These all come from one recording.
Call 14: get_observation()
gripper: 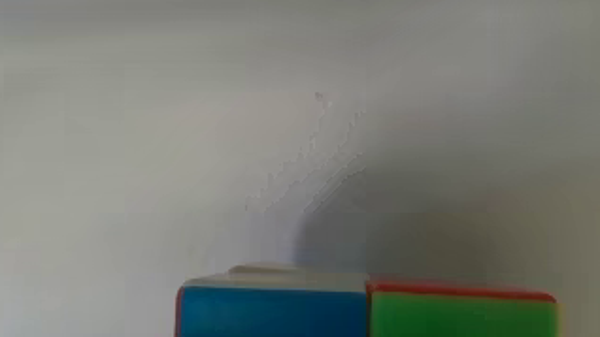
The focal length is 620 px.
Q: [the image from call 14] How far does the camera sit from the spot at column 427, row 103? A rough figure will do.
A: Close to 177 mm.
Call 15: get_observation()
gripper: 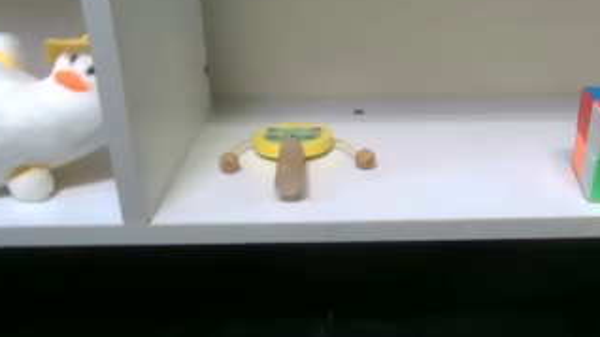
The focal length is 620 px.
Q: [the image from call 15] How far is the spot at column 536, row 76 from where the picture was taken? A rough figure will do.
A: It's about 483 mm away.
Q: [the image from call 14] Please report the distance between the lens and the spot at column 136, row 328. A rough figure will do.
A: That's 168 mm.
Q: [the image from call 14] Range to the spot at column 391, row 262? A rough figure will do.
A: 165 mm from the camera.
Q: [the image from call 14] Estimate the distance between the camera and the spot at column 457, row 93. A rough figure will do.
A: 176 mm or so.
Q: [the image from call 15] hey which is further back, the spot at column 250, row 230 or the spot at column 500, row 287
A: The spot at column 500, row 287 is farther.
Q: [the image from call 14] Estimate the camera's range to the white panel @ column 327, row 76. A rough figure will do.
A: It's roughly 183 mm from the lens.
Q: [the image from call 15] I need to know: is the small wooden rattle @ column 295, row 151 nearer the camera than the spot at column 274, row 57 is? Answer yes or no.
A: yes
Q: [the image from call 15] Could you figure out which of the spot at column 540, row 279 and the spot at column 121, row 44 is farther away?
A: The spot at column 540, row 279 is the more distant one.
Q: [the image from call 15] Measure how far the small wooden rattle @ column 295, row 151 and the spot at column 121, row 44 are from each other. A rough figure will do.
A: 123 mm or so.
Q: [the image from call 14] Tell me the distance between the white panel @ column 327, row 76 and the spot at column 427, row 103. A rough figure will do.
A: About 30 mm, straight-line.
